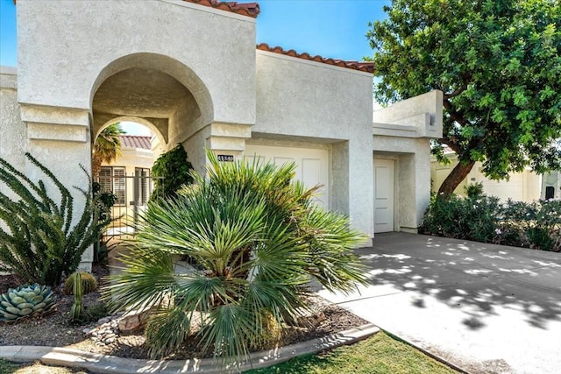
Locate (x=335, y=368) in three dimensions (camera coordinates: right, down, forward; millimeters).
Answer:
(609, 2017, 3639)

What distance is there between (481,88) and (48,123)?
14.2 metres

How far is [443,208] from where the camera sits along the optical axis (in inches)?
500

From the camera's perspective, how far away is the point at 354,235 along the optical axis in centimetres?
486

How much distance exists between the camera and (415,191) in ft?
43.4

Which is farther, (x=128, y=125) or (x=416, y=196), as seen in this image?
(x=128, y=125)

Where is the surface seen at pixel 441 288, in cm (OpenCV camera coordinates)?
(312, 198, 636)

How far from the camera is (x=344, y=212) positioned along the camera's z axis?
10484mm

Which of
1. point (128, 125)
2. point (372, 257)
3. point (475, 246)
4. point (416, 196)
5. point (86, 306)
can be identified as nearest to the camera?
point (86, 306)

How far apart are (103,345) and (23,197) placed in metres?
3.25

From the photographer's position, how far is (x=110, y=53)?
21.4ft

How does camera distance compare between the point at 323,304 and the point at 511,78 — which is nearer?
the point at 323,304

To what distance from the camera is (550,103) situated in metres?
11.4

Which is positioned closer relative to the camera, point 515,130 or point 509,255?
point 509,255

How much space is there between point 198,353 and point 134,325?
1094 millimetres

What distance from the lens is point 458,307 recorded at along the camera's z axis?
538cm

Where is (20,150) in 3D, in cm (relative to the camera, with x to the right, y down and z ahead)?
(-534, -76, 672)

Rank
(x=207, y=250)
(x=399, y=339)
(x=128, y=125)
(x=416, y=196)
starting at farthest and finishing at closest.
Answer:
(x=128, y=125), (x=416, y=196), (x=399, y=339), (x=207, y=250)

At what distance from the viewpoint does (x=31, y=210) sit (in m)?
5.42

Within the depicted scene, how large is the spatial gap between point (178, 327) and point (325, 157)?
8411mm

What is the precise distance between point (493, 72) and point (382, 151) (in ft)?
16.1

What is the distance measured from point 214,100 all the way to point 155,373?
5621 mm

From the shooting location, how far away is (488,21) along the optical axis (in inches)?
474
